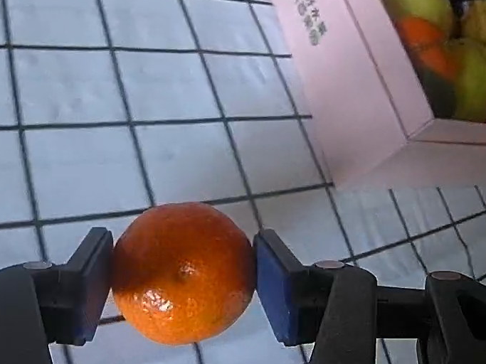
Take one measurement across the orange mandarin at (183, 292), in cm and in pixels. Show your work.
Physical size: about 3.8 cm
Edge pixels: (183, 202), (183, 345)
Size in the image = 345 - 202 = 143 px
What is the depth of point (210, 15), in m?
0.28
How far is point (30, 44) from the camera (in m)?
0.22
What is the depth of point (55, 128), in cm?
20.4
